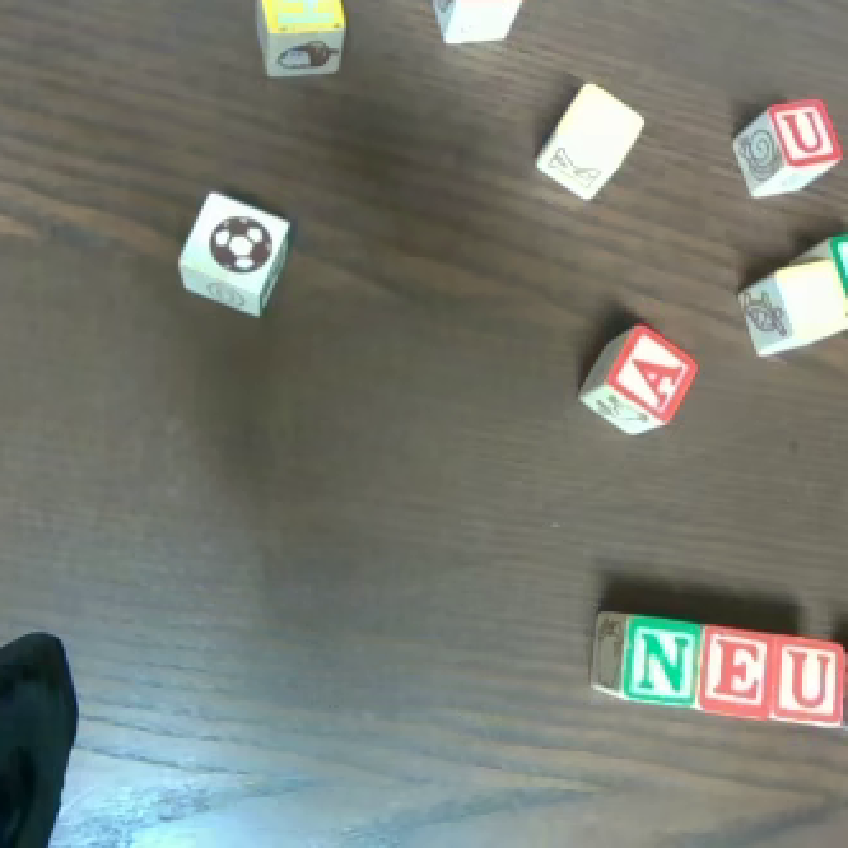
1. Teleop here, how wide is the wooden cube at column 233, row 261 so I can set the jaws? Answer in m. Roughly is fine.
That'd be about 0.03 m.
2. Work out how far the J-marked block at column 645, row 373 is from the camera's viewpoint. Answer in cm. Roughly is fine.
32 cm, roughly.
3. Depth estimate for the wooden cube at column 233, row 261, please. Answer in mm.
289 mm from the camera.
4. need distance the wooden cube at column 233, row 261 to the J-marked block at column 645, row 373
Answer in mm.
approx 158 mm
